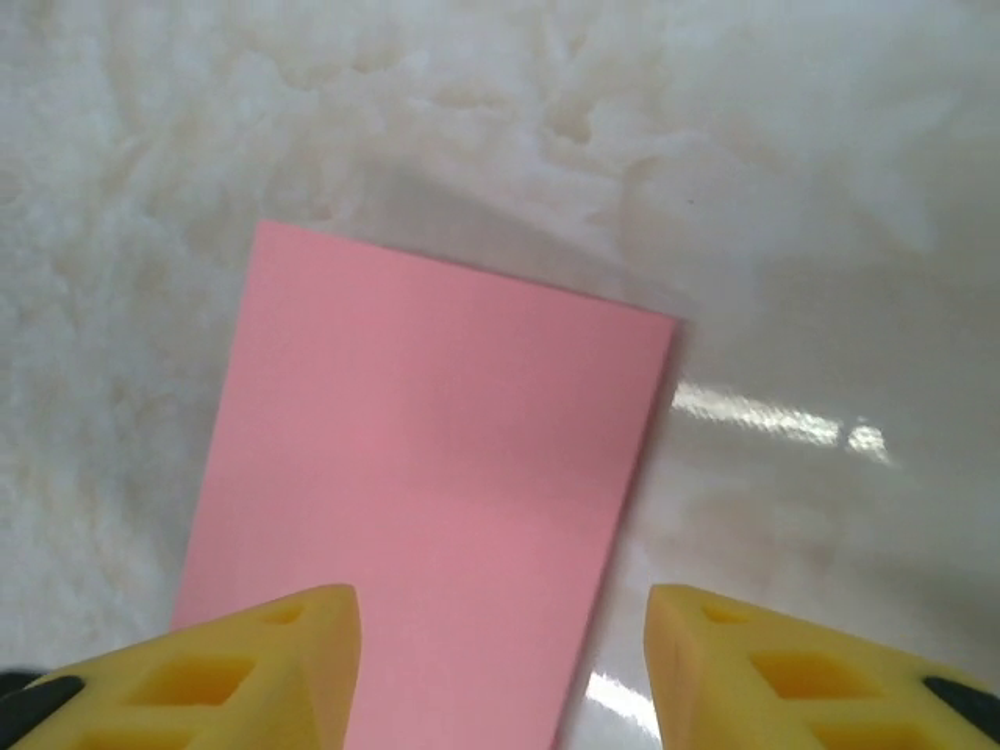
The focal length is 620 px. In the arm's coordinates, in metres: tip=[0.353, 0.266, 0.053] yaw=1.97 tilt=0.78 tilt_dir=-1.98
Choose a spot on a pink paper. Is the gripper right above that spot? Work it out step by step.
Pink paper: at (432, 422)
Where the gripper would land: (620, 563)
Error right in the picture ≈ -0.046 m
Error up in the picture ≈ 0.030 m
Picture right, in the arm's axes = (cos(yaw), sin(yaw)) = (cos(1.97), sin(1.97)) = (-0.389, 0.921)
Picture up, in the arm's axes = (-sin(yaw), cos(yaw)) = (-0.921, -0.389)
Move = error right · picture right + error up · picture up = -0.046 · (-0.389, 0.921) + 0.030 · (-0.921, -0.389) = (-0.010, -0.054) m
Target = tip + move = (0.353, 0.266) + (-0.010, -0.054) = (0.343, 0.212) m
Distance to move = √((-0.010)² + (-0.054)²) = 0.055 m
Lined up (within 0.02 m)? 0.055 ≥ 0.02, so no
